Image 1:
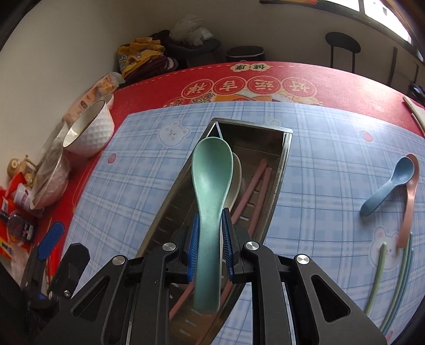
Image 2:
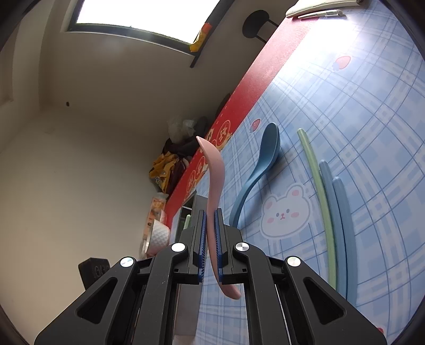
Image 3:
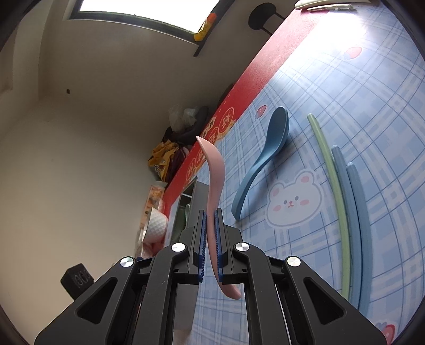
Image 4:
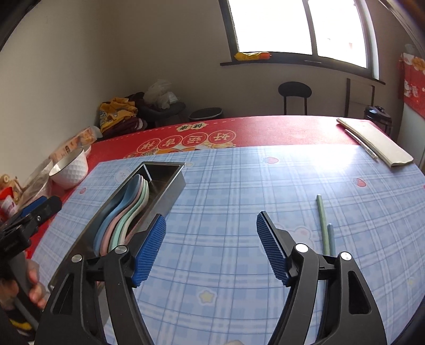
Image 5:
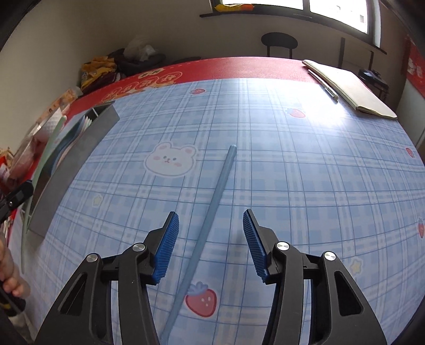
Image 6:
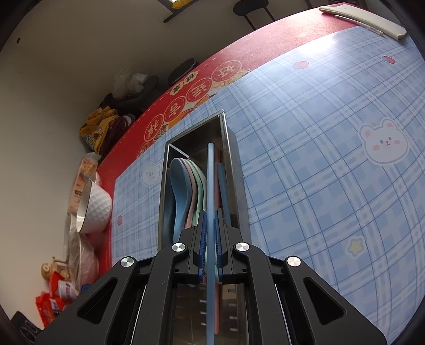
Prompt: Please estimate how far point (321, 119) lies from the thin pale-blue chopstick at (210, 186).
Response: 0.141 m

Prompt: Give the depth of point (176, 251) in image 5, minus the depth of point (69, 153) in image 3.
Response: -0.736 m

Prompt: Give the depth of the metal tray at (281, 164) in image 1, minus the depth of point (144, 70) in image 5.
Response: -0.706 m

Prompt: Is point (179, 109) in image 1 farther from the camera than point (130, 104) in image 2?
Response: no

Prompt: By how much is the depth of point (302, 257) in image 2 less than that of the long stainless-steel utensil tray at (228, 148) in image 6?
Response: 0.045 m

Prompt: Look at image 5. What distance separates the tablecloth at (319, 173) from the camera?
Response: 0.143 m

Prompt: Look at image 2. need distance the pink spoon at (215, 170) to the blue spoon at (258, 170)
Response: 0.085 m

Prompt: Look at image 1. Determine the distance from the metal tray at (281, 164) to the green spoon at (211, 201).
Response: 0.071 m

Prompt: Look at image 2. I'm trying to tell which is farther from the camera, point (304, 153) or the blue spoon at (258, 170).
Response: the blue spoon at (258, 170)

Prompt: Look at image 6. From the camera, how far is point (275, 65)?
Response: 0.214 m

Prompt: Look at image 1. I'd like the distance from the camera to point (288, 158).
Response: 0.183 m

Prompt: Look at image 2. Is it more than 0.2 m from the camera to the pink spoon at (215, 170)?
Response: no

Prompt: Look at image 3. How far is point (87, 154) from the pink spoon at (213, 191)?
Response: 1.223 m

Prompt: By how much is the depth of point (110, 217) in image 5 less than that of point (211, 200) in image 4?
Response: 0.088 m

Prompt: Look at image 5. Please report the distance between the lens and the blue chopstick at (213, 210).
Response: 0.141 m

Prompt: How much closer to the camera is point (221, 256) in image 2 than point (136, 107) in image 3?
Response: 1.160 m

